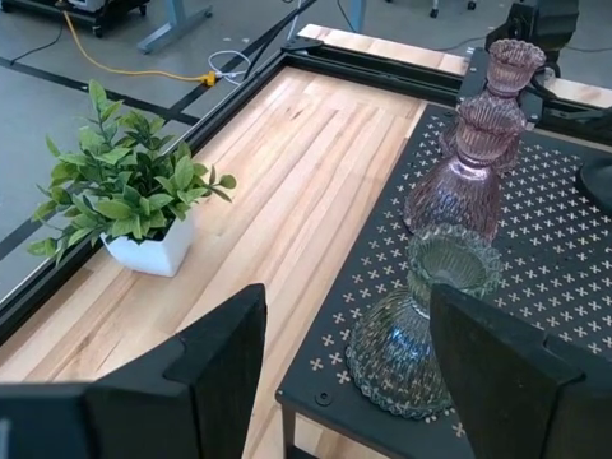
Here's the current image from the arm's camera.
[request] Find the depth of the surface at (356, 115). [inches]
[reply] about 25.6 in
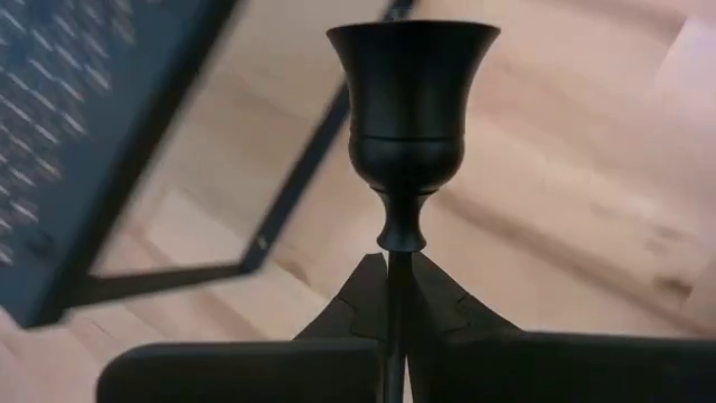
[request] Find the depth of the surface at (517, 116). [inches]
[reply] about 8.0 in
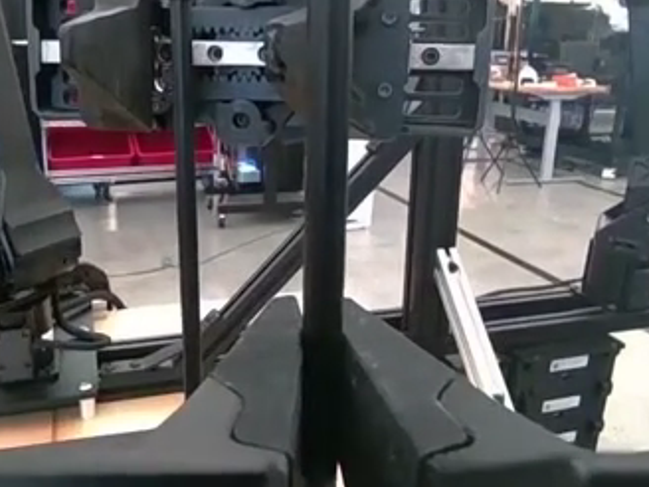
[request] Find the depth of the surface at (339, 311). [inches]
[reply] about 3.7 in
